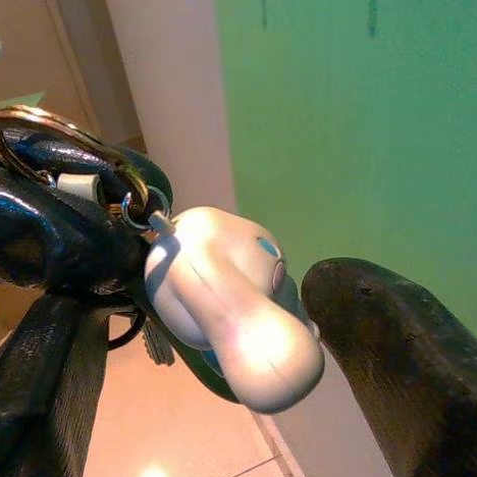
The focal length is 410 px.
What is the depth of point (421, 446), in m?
0.06
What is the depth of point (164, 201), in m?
0.10
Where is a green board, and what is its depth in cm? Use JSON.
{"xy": [370, 106], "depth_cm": 21.9}
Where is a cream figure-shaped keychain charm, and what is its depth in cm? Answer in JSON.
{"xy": [216, 264], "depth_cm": 7.9}
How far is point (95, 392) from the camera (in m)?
0.08
